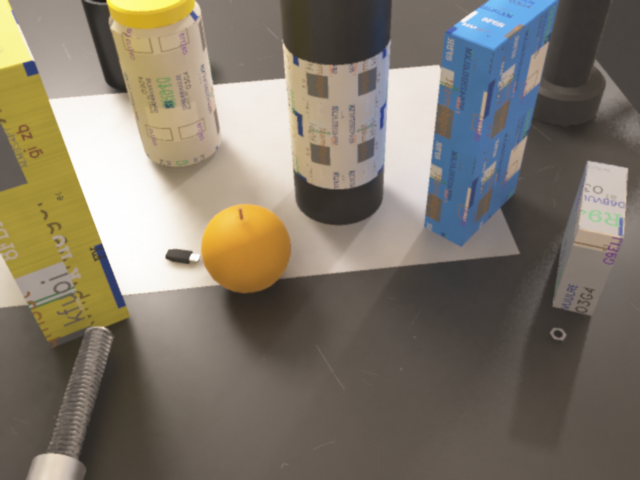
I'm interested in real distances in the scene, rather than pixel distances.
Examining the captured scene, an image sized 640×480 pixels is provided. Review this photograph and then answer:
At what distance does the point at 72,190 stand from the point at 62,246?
1.71 inches

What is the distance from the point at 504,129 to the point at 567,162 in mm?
147

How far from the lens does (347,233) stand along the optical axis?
21.92 inches

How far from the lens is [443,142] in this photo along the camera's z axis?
0.489 meters

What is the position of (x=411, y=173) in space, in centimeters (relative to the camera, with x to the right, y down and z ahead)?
(8.1, -5.9, 60.6)

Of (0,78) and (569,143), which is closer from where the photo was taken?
(0,78)

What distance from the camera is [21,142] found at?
1.232 ft

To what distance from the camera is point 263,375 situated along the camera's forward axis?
1.528 feet

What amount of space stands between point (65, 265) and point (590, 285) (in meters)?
0.353

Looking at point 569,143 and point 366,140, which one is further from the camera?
point 569,143

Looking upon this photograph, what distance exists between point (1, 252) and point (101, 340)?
8.9cm

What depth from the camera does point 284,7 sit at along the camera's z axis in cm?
44.9

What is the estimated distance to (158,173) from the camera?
2.026ft

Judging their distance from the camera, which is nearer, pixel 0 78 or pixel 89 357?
pixel 0 78

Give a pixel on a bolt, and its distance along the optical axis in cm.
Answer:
(75, 411), 42.4 cm

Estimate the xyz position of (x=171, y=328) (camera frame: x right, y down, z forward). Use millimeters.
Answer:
(-108, 64, 496)

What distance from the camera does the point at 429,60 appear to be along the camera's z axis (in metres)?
0.735

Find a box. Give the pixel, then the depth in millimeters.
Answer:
[591,237], 442 millimeters

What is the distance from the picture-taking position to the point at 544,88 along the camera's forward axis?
631 millimetres
